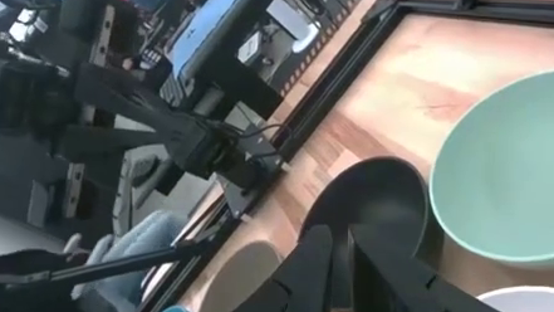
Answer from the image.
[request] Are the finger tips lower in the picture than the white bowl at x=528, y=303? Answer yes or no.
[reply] No
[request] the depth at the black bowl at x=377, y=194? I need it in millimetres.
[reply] 416 mm
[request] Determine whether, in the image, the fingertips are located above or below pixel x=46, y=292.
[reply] Above
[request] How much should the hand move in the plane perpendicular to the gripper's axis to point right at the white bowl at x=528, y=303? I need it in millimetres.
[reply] Right 125 mm; down 103 mm
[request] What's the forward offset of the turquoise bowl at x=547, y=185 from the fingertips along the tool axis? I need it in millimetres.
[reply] 199 mm
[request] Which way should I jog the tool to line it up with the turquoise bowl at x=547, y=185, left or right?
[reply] Right
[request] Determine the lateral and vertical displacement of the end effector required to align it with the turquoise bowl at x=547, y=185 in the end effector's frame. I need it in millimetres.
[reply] Right 185 mm; down 69 mm
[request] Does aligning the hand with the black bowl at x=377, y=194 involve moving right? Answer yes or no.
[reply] Yes
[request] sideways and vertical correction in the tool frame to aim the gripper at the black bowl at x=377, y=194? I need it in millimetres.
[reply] Right 69 mm; down 114 mm
